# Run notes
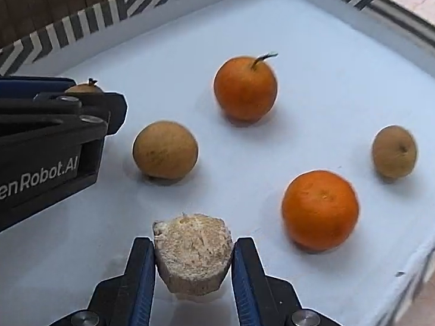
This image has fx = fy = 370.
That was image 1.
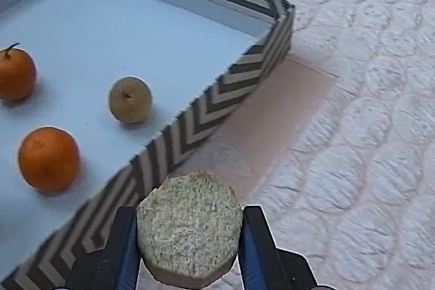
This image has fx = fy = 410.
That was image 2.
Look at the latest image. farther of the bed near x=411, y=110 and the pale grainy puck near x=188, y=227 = The bed.
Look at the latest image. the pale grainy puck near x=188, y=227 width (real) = 1.1 in.
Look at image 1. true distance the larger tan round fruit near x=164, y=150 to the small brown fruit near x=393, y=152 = 4.1 in.
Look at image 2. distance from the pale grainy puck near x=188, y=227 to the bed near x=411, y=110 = 7.4 in.
